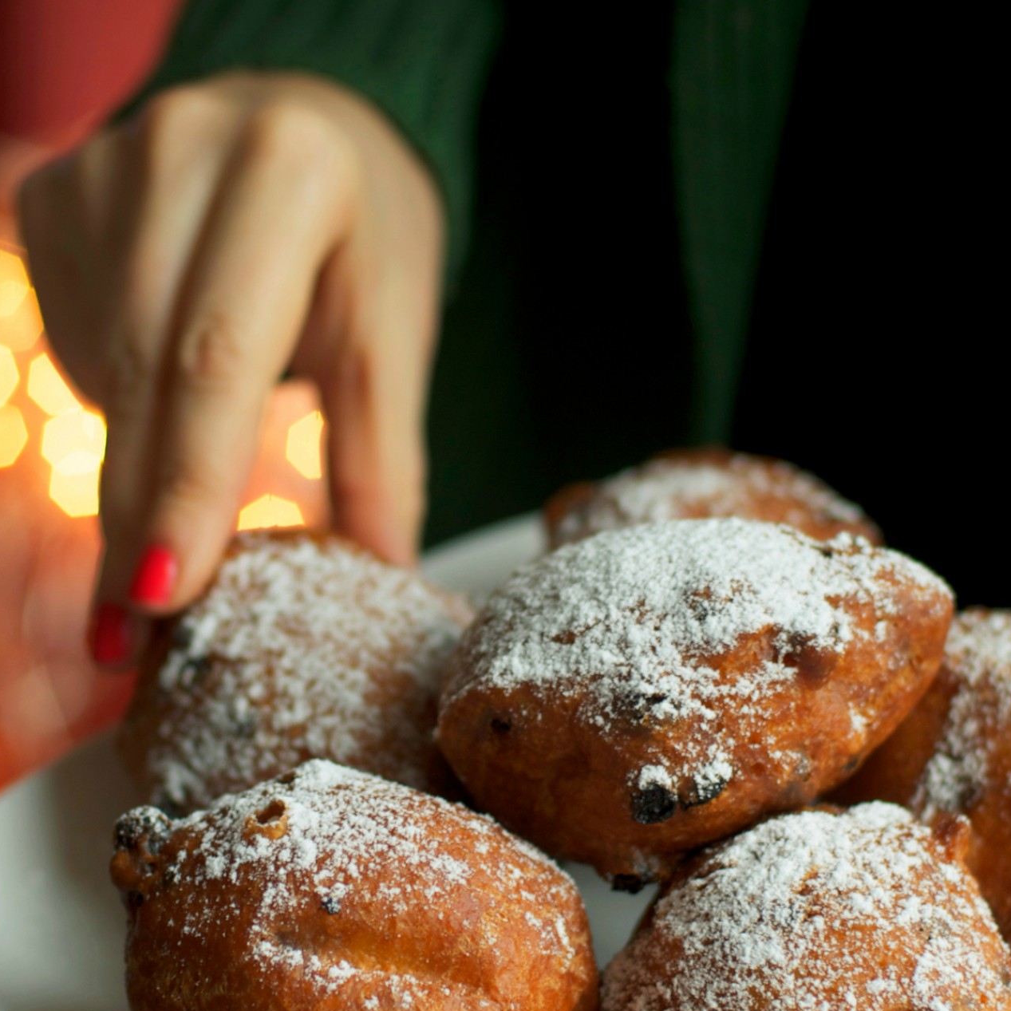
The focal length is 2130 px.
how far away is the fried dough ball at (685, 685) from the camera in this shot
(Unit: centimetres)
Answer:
It's 32.4 centimetres away.
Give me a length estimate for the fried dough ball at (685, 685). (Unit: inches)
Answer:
I make the fried dough ball at (685, 685) about 3.2 inches.
